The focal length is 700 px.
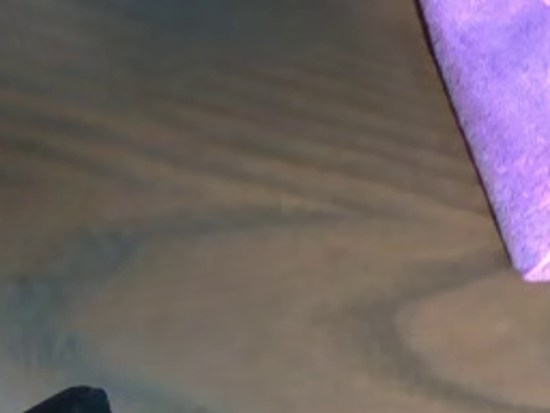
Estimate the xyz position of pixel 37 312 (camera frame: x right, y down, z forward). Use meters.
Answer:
(-0.062, 0.028, 0.207)

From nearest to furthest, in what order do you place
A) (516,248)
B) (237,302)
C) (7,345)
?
(7,345), (237,302), (516,248)

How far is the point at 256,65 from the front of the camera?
22.8 cm

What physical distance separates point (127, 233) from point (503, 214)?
132 mm

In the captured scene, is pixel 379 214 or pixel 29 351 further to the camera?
pixel 379 214

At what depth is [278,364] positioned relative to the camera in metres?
0.232

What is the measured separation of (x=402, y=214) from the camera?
0.249m

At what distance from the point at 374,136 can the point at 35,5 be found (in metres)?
0.111

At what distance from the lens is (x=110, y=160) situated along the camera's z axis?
21.3 centimetres

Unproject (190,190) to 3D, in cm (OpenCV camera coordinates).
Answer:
(-2.4, -0.5, 22.1)

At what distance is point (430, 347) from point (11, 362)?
135mm

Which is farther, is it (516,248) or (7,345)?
(516,248)

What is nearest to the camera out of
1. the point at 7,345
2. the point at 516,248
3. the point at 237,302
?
the point at 7,345

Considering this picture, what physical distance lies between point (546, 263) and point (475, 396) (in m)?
0.058

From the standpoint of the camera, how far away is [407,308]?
25.0cm

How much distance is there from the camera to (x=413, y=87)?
25.1 centimetres

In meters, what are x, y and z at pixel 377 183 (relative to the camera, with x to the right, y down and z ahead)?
(0.036, -0.008, 0.245)

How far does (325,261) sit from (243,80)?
0.214 feet

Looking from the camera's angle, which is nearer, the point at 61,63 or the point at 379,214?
the point at 61,63

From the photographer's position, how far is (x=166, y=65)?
0.715 ft

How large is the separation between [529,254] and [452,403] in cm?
6.3

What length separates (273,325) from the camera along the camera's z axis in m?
0.232

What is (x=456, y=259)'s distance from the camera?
25.8cm
